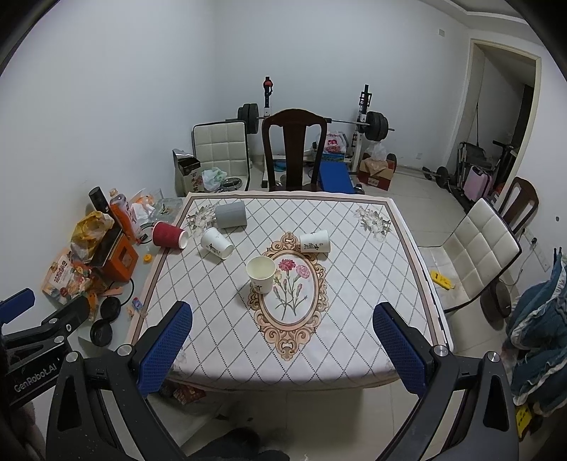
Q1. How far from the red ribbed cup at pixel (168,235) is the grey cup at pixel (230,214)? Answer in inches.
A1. I'd say 8.8 in.

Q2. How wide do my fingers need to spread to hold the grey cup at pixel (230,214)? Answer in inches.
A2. Roughly 4.1 in.

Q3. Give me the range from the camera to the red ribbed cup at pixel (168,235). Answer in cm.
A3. It's about 65.4 cm away.

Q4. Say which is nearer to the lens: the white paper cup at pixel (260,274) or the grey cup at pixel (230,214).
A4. The white paper cup, by the look of it.

